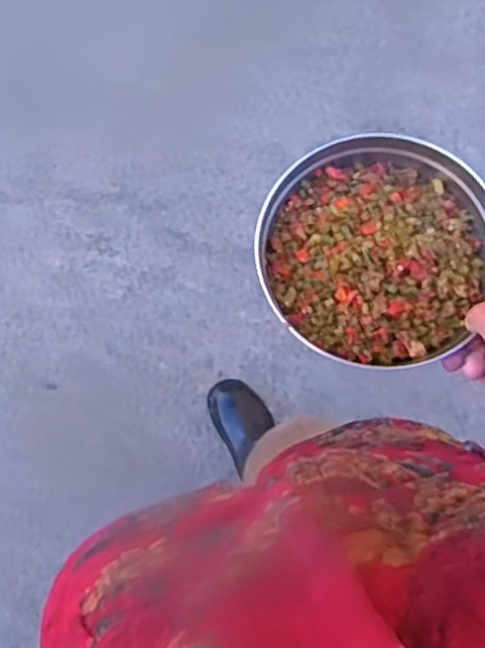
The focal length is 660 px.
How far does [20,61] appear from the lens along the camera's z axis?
1.433 m

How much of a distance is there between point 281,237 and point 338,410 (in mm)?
883

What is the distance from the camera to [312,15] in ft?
4.917

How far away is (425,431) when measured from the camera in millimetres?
708

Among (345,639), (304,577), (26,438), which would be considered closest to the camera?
(345,639)

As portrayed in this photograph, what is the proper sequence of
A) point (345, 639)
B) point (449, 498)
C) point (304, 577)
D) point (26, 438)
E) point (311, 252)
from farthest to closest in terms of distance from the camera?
point (26, 438), point (311, 252), point (449, 498), point (304, 577), point (345, 639)

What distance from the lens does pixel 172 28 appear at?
145.1 cm

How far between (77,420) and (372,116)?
92.1 centimetres

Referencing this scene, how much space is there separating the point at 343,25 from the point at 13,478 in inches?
48.53

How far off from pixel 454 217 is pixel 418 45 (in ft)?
3.521

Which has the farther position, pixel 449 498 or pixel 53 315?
pixel 53 315

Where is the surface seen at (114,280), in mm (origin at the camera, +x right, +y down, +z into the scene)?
(-274, -96, 1395)

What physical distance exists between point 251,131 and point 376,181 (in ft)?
2.942

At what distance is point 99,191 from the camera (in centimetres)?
141.9

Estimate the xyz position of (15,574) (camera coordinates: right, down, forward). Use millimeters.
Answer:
(-445, 483, 1319)

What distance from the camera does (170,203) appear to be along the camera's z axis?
1.430 meters

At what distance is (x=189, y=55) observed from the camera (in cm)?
144.9

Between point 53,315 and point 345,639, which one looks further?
point 53,315

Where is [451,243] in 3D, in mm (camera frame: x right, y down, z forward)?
(177, -71, 582)

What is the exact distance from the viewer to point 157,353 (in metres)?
1.386

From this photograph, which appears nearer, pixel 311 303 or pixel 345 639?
pixel 345 639

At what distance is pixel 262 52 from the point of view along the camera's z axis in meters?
1.458

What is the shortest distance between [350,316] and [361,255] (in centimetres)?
5.3
